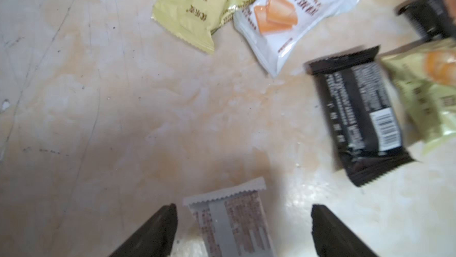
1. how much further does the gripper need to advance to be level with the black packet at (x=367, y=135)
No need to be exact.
Approx. 42 millimeters.
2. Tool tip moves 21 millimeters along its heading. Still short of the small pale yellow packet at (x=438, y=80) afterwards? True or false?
True.
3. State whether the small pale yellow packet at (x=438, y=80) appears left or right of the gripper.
Right.
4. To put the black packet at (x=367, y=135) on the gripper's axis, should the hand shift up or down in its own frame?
Up.
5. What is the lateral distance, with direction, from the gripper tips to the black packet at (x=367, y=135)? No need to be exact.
89 millimeters to the right.
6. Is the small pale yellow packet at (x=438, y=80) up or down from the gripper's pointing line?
Up.
